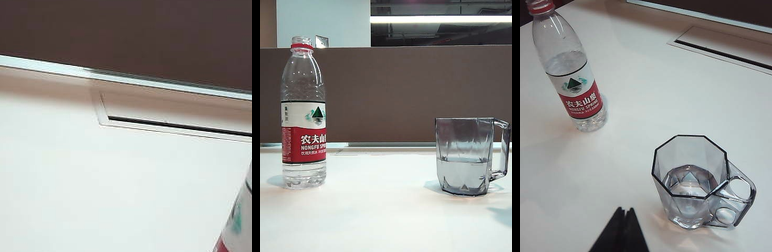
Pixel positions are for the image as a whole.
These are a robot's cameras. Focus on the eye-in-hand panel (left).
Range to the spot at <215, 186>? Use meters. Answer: It's about 0.474 m away.
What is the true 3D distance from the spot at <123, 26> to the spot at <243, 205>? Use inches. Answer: I'd say 18.0 in.
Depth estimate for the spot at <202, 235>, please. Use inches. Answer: The depth is 15.4 in.
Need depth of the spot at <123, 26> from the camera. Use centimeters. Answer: The spot at <123, 26> sits about 63.2 cm away.
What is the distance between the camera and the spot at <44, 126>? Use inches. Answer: About 19.9 in from the camera.
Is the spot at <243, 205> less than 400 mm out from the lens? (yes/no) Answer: Yes
